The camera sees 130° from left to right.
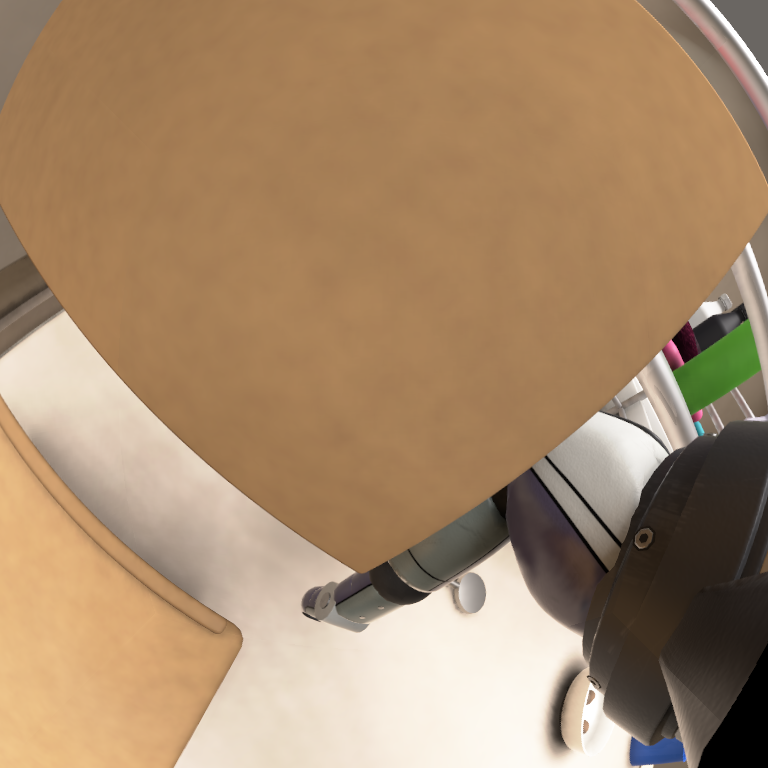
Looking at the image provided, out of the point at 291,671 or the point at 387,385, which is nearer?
the point at 387,385

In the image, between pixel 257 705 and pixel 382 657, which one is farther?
pixel 382 657

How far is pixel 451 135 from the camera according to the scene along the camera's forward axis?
0.030m

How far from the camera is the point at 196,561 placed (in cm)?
16.8

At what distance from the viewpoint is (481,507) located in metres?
0.075

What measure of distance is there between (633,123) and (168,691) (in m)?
0.152

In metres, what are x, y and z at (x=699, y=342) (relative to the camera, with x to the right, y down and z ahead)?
(0.478, -0.063, 0.353)

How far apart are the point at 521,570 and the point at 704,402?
306 mm

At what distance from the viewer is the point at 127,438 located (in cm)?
17.6

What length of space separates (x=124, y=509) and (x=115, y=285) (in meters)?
0.186

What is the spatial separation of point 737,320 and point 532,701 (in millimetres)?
598

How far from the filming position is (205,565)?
170mm

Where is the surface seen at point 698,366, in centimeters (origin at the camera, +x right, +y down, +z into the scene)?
(28.9, -1.6, 21.6)

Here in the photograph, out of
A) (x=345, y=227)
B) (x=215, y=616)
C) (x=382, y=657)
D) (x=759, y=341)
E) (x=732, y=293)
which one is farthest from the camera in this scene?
(x=732, y=293)

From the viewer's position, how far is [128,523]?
0.152 metres

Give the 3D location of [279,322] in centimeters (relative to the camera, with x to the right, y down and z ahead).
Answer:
(-1.3, -0.8, 4.1)

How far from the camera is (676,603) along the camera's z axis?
0.97 inches

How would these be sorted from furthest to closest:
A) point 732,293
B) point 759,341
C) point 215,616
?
point 732,293, point 759,341, point 215,616

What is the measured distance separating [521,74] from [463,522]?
8.6 cm

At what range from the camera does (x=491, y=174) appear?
0.031 m

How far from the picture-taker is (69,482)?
13.6cm

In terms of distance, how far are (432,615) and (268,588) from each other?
14.9 cm

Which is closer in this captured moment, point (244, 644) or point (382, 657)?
point (244, 644)
